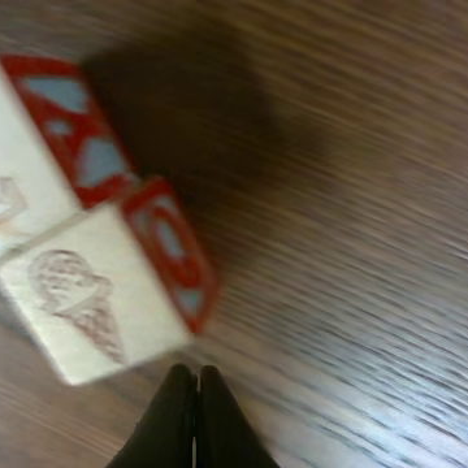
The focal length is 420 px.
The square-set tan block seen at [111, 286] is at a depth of 3 inches.
